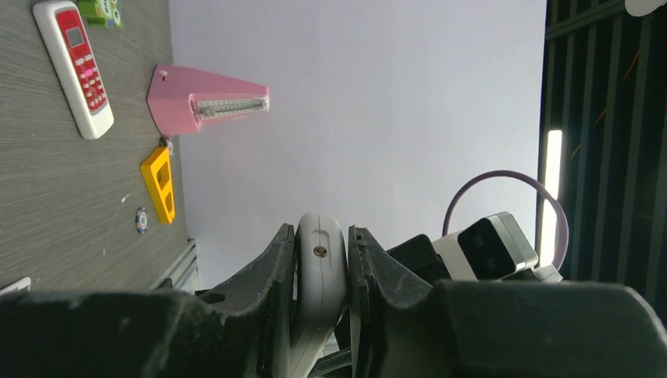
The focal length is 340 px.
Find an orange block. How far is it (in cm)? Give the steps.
Location: (156, 167)
Opposite edges: (154, 151), (161, 222)
Size in pixels = √((161 − 154)² + (222 − 151)²) = 71 px
True size ≈ 12.5 cm
Depth = focal length × true size ÷ size in pixels = 340 × 12.5 ÷ 71 = 59.9 cm
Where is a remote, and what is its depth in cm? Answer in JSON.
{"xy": [77, 62], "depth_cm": 33.9}
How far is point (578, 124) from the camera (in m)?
2.258
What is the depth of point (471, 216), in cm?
92.5
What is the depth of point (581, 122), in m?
2.255
